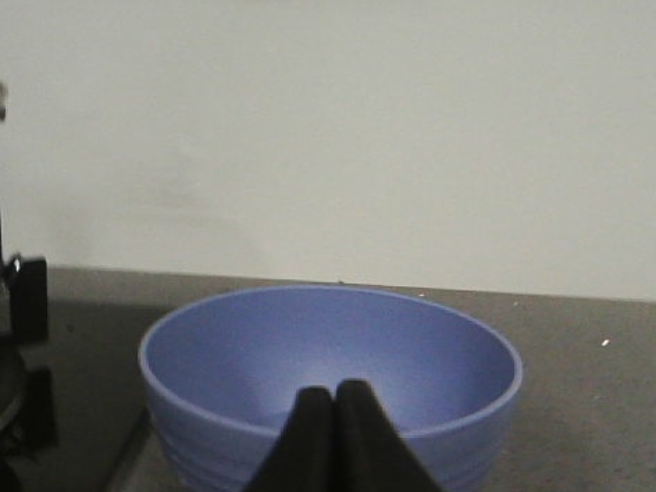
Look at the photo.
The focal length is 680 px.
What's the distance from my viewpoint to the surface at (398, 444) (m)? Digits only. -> 0.091
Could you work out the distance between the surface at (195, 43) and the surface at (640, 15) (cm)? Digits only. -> 36.1
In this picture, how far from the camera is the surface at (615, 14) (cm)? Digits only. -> 55.0
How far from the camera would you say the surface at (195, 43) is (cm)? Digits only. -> 55.8
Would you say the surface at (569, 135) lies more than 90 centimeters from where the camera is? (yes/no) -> no
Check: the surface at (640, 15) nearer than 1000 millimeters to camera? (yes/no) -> yes
